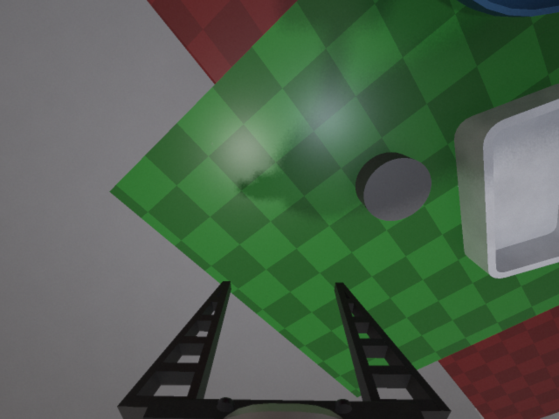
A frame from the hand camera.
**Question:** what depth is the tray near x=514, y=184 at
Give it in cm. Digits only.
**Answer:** 23

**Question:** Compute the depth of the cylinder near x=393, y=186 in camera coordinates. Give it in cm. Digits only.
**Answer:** 20

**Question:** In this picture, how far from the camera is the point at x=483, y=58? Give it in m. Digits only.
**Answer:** 0.19

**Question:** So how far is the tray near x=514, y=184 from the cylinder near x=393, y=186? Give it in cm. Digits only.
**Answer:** 13

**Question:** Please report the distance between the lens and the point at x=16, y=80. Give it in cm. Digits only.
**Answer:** 80

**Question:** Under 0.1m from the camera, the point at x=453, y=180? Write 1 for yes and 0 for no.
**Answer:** 0

